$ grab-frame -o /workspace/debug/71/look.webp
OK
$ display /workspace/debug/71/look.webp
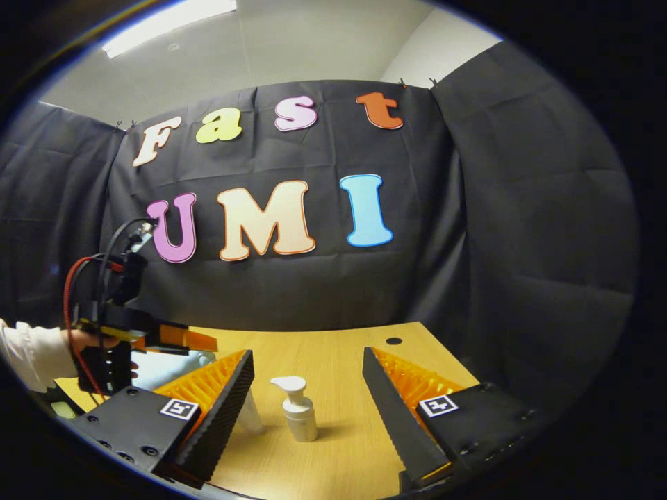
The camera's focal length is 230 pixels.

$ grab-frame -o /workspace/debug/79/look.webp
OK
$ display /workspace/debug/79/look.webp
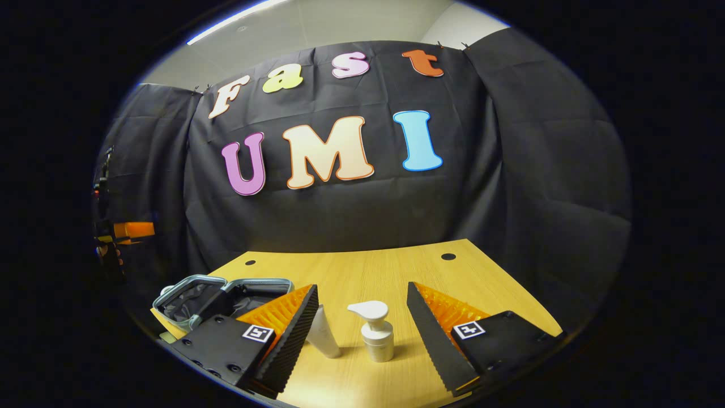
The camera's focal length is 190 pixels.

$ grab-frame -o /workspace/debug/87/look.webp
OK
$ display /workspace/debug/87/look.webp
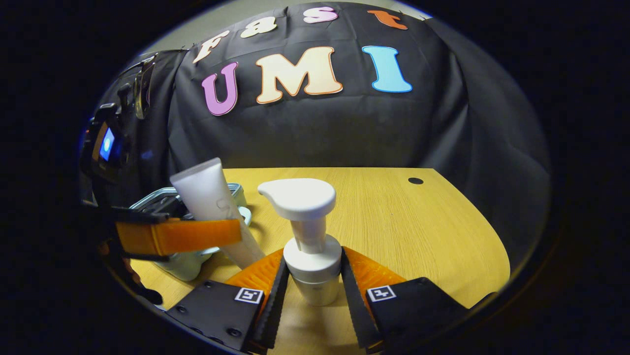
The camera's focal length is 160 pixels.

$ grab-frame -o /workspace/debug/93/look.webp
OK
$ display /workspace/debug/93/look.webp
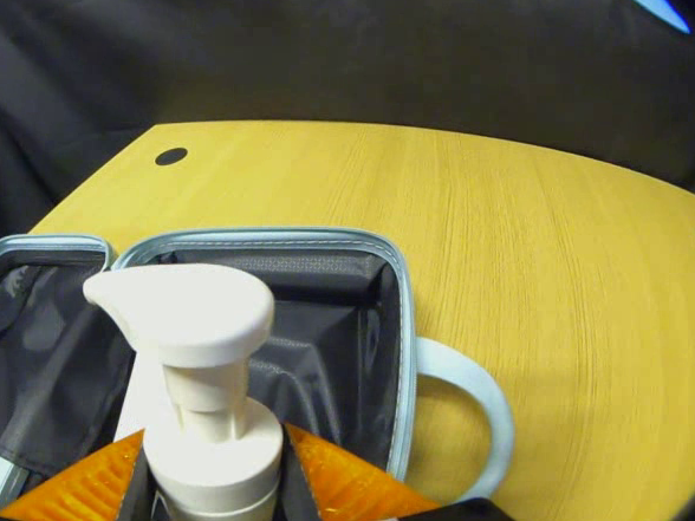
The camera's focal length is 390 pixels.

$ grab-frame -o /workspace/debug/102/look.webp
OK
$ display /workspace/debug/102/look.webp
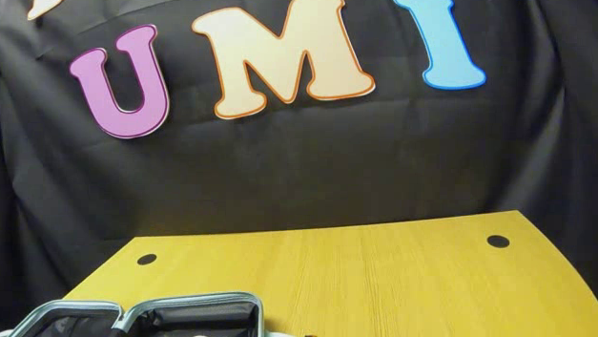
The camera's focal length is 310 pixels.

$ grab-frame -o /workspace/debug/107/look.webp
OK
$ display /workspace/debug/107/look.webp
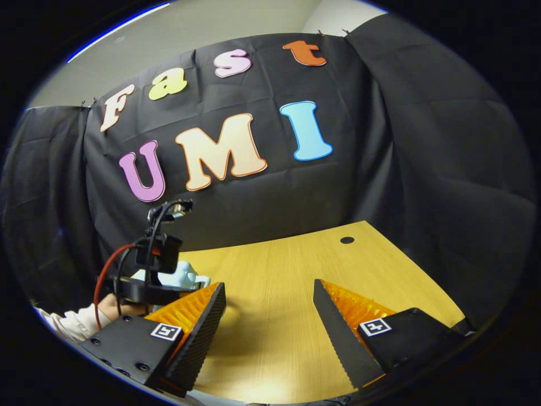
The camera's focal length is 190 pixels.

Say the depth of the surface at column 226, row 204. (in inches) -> Along the camera's viewing axis, the surface at column 226, row 204 is 30.9 inches out.
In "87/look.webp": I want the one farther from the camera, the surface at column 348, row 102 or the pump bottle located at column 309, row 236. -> Comparing the surface at column 348, row 102 with the pump bottle located at column 309, row 236, the object at greater depth is the surface at column 348, row 102.
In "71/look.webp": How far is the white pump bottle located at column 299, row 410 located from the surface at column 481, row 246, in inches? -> Straight-line distance, the white pump bottle located at column 299, row 410 to the surface at column 481, row 246: 35.4 inches.
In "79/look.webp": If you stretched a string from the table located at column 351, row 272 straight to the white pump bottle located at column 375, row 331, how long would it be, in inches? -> Straight-line distance, the table located at column 351, row 272 to the white pump bottle located at column 375, row 331: 17.5 inches.
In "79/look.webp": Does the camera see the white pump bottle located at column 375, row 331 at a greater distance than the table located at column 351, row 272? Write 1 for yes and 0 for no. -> 0
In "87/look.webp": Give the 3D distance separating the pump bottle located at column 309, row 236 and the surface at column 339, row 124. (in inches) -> The distance of the pump bottle located at column 309, row 236 from the surface at column 339, row 124 is about 23.2 inches.
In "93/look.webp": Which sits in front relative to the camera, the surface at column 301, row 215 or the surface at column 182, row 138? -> In the depth comparison of the surface at column 301, row 215 and the surface at column 182, row 138, the closer one is the surface at column 301, row 215.
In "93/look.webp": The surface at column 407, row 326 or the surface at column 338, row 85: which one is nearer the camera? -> Between the surface at column 407, row 326 and the surface at column 338, row 85, the lens is nearest to the surface at column 407, row 326.
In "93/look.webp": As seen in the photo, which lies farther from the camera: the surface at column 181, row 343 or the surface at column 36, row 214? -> Of the surface at column 181, row 343 and the surface at column 36, row 214, the more remote from the camera is the surface at column 36, row 214.
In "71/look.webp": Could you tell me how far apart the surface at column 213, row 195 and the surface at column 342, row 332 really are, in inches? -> The vector from the surface at column 213, row 195 to the surface at column 342, row 332 has a length of 32.1 inches.
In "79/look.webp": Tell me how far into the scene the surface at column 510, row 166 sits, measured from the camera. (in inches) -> The image puts the surface at column 510, row 166 at a depth of 24.7 inches.
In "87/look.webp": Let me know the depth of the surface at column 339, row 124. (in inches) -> The distance from the camera to the surface at column 339, row 124 comes out to 23.2 inches.
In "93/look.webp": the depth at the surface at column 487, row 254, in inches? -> The range from the camera to the surface at column 487, row 254 is 15.2 inches.
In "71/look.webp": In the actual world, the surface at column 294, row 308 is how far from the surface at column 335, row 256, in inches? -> From the surface at column 294, row 308 to the surface at column 335, row 256 it is 11.0 inches.
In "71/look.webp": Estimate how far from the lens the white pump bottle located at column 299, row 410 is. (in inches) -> The distance from the camera to the white pump bottle located at column 299, row 410 is 9.3 inches.
